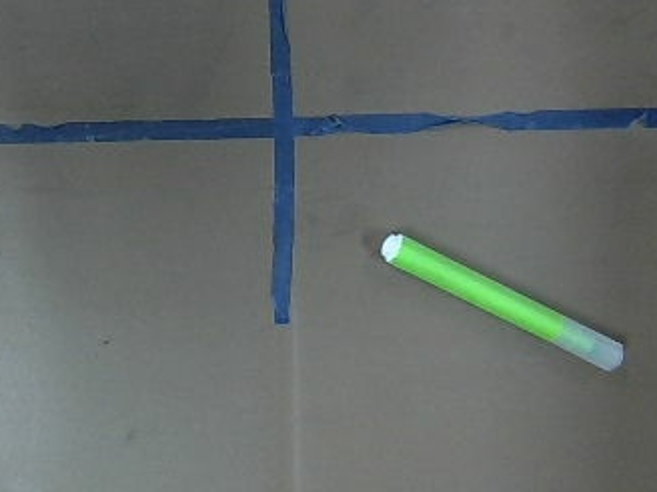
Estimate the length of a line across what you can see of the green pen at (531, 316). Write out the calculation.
Real span ≈ 13.6 cm
Edges: (383, 243), (621, 361)
Apparent span = sqrt((621 - 383)^2 + (361 - 243)^2) = 266 px
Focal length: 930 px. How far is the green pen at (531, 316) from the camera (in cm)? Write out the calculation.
Depth = focal length * real span / apparent span = 930 * 13.6 / 266 = 47.5 cm
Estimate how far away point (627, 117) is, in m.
0.46
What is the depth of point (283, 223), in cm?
47.3
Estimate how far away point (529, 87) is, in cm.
46.3
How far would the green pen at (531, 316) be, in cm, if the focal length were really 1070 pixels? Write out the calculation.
Depth = focal length * real span / apparent span = 1070 * 13.6 / 266 = 54.7 cm
